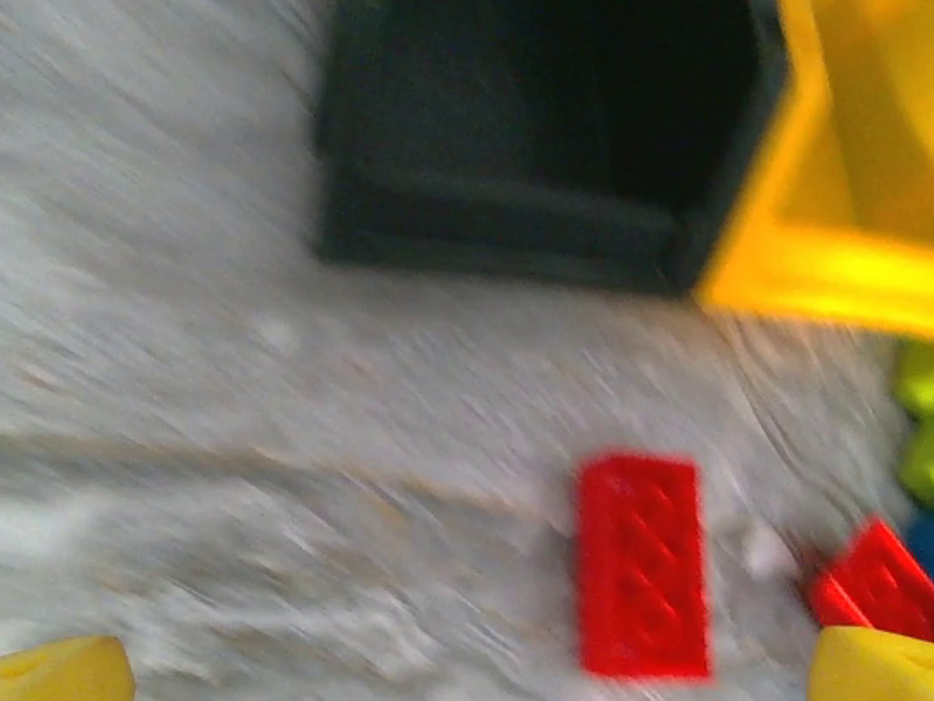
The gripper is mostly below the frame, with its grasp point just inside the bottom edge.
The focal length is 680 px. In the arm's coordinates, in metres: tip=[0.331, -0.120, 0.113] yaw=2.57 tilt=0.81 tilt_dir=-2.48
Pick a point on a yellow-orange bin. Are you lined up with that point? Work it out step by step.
Yellow-orange bin: pixel (855, 246)
Where the gripper would land if lowered straight down: (346, 649)
Error right in the picture ≈ 0.150 m
Error up in the picture ≈ 0.124 m
Picture right, in the arm's axes = (cos(yaw), sin(yaw)) = (cos(2.57), sin(2.57)) = (-0.841, 0.541)
Picture up, in the arm's axes = (-sin(yaw), cos(yaw)) = (-0.541, -0.841)
Move = error right * picture right + error up * picture up = 0.150 * (-0.841, 0.541) + 0.124 * (-0.541, -0.841) = (-0.193, -0.023) m
Goal = tip + move = (0.331, -0.120) + (-0.193, -0.023) = (0.138, -0.143) m
Distance to move = sqrt((-0.193)^2 + (-0.023)^2) = 0.194 m
Lined up (within 0.02 m)? 0.194 >= 0.02, so no
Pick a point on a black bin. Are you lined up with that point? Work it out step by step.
Black bin: pixel (563, 138)
Where the gripper would land if lowered straight down: (346, 649)
Error right in the picture ≈ 0.069 m
Error up in the picture ≈ 0.177 m
Picture right, in the arm's axes = (cos(yaw), sin(yaw)) = (cos(2.57), sin(2.57)) = (-0.841, 0.541)
Picture up, in the arm's axes = (-sin(yaw), cos(yaw)) = (-0.541, -0.841)
Move = error right * picture right + error up * picture up = 0.069 * (-0.841, 0.541) + 0.177 * (-0.541, -0.841) = (-0.154, -0.112) m
Goal = tip + move = (0.331, -0.120) + (-0.154, -0.112) = (0.177, -0.232) m
Distance to move = sqrt((-0.154)^2 + (-0.112)^2) = 0.190 m
Lined up (within 0.02 m)? 0.190 >= 0.02, so no
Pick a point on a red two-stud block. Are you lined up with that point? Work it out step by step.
Red two-stud block: pixel (641, 543)
Where the gripper would land if lowered straight down: (346, 649)
Error right in the picture ≈ 0.081 m
Error up in the picture ≈ 0.029 m
Picture right, in the arm's axes = (cos(yaw), sin(yaw)) = (cos(2.57), sin(2.57)) = (-0.841, 0.541)
Picture up, in the arm's axes = (-sin(yaw), cos(yaw)) = (-0.541, -0.841)
Move = error right * picture right + error up * picture up = 0.081 * (-0.841, 0.541) + 0.029 * (-0.541, -0.841) = (-0.084, 0.019) m
Goal = tip + move = (0.331, -0.120) + (-0.084, 0.019) = (0.247, -0.101) m
Distance to move = sqrt((-0.084)^2 + 0.019^2) = 0.086 m
Lined up (within 0.02 m)? 0.086 >= 0.02, so no
